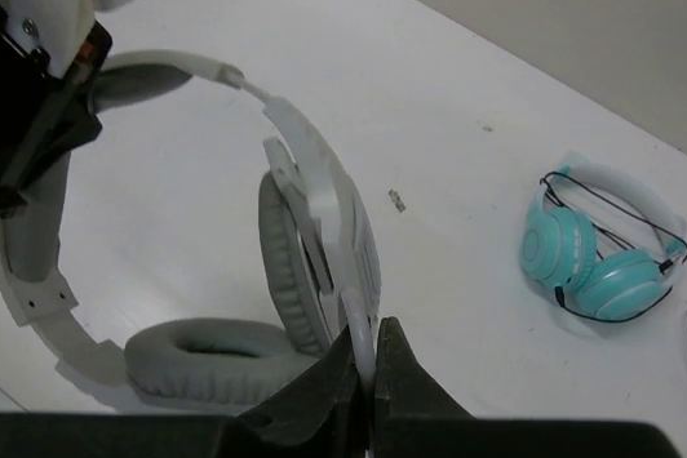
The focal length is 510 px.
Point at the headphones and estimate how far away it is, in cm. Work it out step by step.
Location: (614, 288)
Opposite edges: (528, 208), (675, 282)
Span in pixels = sqrt((675 - 528)**2 + (282 - 208)**2) = 165 px
Real span ~ 17.0 cm
Distance = focal length * real span / span in pixels = 510 * 17.0 / 165 = 52.5 cm
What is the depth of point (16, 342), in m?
0.458
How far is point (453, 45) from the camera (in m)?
0.706
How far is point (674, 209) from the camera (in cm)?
62.9
